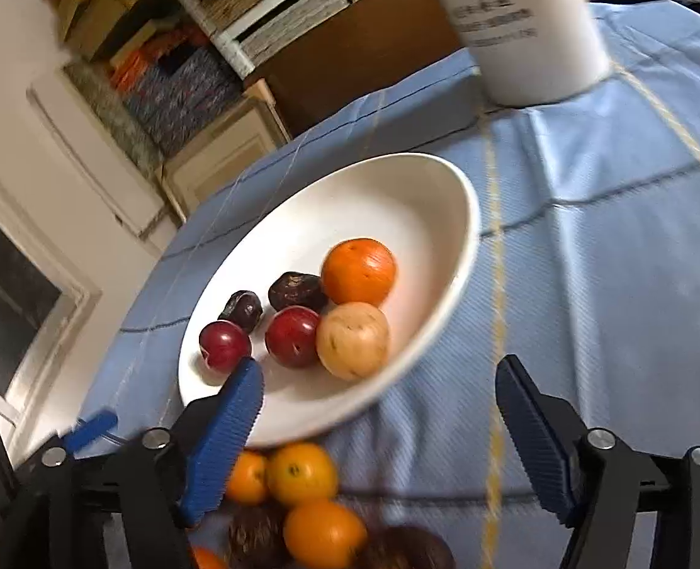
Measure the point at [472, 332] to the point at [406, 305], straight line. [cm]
4.7 centimetres.
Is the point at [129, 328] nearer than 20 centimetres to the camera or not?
No.
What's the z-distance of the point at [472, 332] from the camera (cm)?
20.3 centimetres.
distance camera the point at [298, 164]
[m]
0.568 metres.
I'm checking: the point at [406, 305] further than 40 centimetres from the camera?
No.
